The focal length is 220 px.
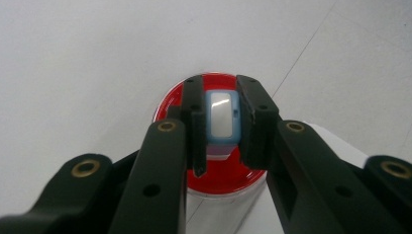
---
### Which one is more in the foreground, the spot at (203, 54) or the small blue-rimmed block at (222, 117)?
The small blue-rimmed block at (222, 117).

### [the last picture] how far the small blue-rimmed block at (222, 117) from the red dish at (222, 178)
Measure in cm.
Roughly 4.3 centimeters.

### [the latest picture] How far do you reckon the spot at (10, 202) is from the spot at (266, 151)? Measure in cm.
Roughly 14.9 centimeters.

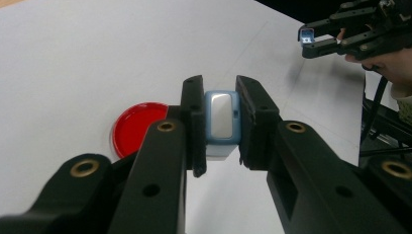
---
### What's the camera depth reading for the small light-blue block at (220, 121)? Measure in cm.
Roughly 10.0 centimeters.

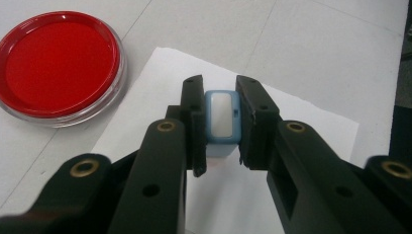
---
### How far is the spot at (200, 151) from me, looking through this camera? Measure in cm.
Roughly 9.1 centimeters.

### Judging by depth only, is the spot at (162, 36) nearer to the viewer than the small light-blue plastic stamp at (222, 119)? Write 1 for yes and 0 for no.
0

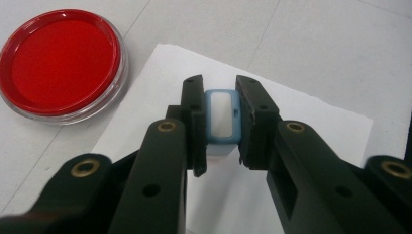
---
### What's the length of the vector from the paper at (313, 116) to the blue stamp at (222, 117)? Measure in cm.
Roughly 7.3 centimeters.

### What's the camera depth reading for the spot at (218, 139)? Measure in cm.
Roughly 10.0 centimeters.

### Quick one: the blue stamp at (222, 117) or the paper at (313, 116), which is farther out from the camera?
The paper.

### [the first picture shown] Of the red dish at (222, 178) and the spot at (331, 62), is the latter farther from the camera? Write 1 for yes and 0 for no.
1

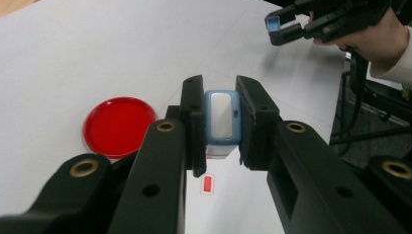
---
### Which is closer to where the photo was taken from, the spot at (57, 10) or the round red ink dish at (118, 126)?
The round red ink dish at (118, 126).

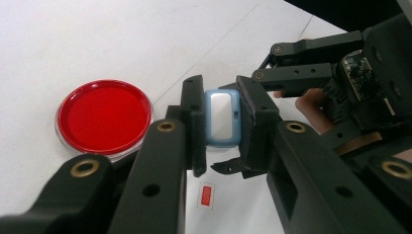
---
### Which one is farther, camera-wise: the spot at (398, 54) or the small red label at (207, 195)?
The small red label at (207, 195).

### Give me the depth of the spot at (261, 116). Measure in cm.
Roughly 8.4 centimeters.

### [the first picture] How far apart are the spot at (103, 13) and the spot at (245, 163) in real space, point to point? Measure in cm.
Roughly 15.9 centimeters.

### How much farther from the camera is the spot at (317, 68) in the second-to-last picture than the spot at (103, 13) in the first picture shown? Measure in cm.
18.1 centimeters.

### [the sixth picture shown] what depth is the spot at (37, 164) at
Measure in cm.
Roughly 16.7 centimeters.

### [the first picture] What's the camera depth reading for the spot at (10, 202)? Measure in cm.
Roughly 12.7 centimeters.

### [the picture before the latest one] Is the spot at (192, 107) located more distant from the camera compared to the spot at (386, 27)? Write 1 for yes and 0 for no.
0

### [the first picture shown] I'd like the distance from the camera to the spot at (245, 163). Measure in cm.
Roughly 9.4 centimeters.

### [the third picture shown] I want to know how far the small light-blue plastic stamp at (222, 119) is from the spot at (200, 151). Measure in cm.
Roughly 1.9 centimeters.

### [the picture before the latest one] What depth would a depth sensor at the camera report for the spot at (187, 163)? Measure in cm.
Roughly 9.2 centimeters.

